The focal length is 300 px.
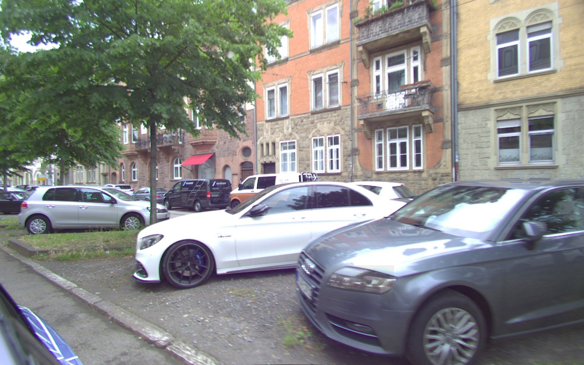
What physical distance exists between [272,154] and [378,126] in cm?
728

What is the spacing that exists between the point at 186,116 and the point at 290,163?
12.8m

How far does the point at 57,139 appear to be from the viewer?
12.1m

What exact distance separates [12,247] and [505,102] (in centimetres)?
1644

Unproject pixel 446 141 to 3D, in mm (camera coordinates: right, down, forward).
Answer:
(6906, -1684, 13182)

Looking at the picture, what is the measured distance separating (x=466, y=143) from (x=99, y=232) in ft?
46.1

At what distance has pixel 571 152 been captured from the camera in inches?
428

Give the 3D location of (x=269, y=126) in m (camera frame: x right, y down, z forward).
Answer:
(-1.17, -3.48, 19.72)

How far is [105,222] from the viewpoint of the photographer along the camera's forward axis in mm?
9057

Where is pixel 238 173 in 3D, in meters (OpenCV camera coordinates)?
(-3.50, -0.57, 21.70)

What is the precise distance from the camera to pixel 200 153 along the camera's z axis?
2433 cm

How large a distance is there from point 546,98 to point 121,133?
1656 cm

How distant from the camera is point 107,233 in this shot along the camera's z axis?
8.15m

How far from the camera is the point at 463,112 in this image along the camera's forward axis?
510 inches

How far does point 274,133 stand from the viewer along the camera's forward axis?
19.4 metres

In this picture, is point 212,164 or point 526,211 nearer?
point 526,211

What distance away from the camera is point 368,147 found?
15.4 meters

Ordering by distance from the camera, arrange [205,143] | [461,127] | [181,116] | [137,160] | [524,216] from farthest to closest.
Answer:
[137,160] → [205,143] → [461,127] → [181,116] → [524,216]

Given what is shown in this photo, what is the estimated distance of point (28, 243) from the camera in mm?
7162

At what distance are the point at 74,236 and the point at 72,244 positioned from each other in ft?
3.65

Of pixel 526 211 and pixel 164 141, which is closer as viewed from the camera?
pixel 526 211

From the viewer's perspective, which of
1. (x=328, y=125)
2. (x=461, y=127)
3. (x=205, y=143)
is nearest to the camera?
(x=461, y=127)

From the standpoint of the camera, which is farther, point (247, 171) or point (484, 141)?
point (247, 171)
